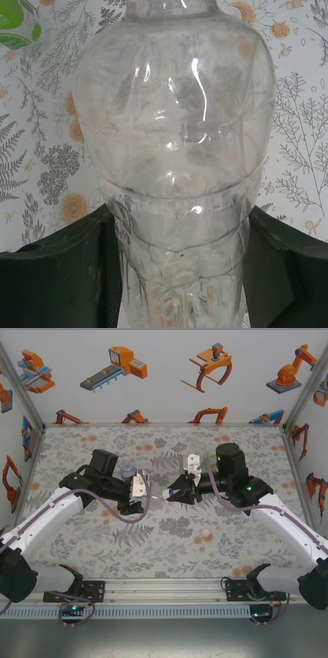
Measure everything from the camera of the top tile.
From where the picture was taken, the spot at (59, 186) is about 14.6in away.
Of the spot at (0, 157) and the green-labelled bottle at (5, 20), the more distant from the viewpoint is the spot at (0, 157).
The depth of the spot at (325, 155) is 11.4in.
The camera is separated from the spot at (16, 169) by 15.4in.
